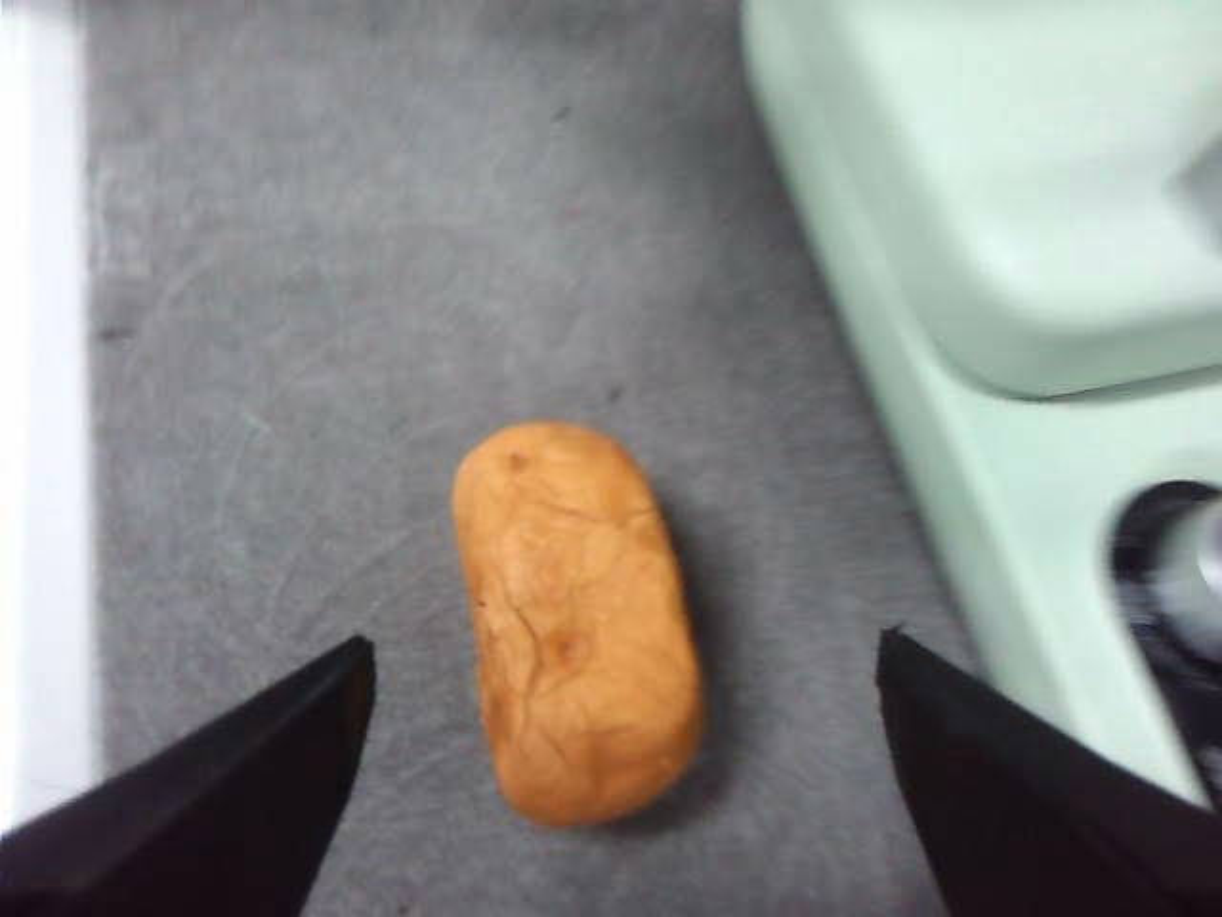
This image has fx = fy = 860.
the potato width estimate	46 millimetres.
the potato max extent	90 millimetres.
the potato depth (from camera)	182 millimetres.
